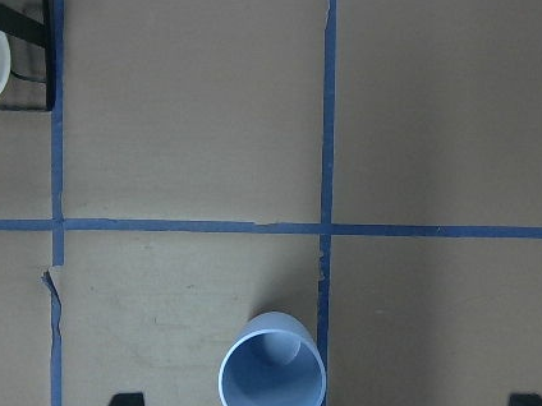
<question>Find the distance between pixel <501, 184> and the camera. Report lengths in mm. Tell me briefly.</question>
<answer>Maybe 527 millimeters.</answer>
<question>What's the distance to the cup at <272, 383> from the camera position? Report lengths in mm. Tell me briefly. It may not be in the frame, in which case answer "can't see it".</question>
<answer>Looks like 518 millimeters.</answer>
